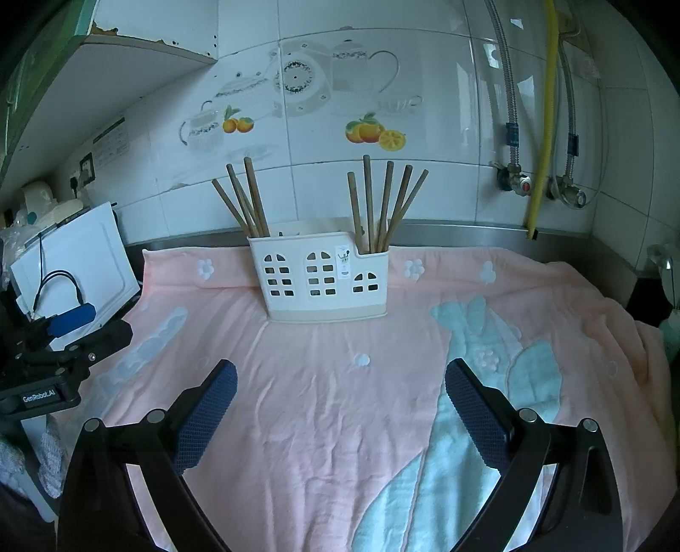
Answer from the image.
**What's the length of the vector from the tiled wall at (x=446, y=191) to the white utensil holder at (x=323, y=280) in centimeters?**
26.7 centimetres.

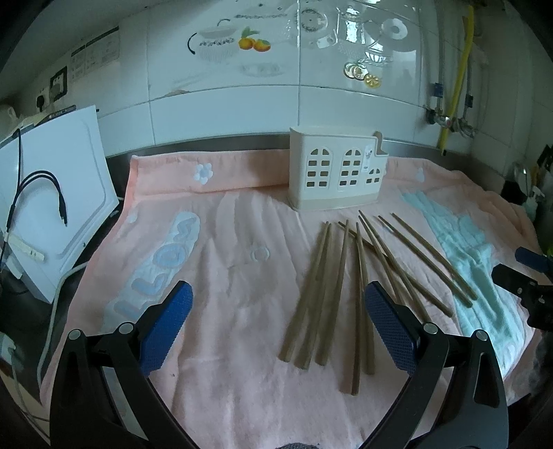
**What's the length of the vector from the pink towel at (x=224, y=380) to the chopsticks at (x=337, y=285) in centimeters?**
16.9 centimetres.

